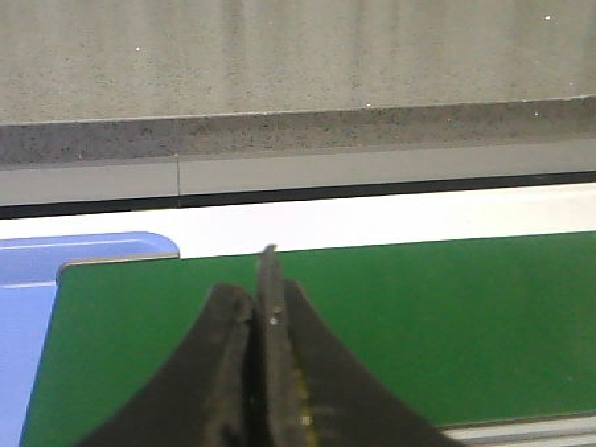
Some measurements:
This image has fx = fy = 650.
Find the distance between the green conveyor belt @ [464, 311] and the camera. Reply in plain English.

392 mm.

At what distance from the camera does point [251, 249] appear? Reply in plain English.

About 548 mm from the camera.

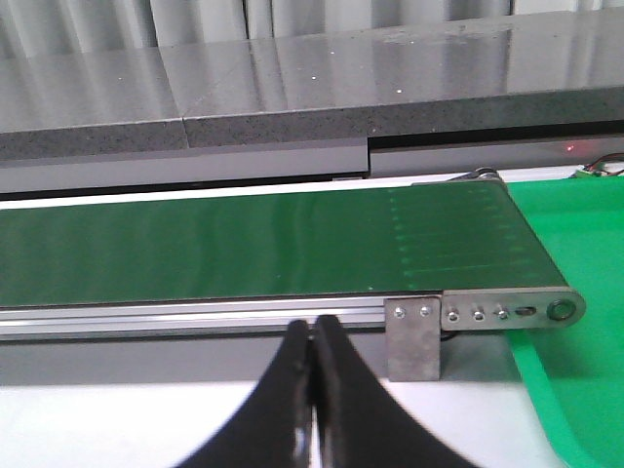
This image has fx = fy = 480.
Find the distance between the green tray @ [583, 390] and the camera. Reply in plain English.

305 mm.

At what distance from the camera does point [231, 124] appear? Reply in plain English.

About 573 mm from the camera.

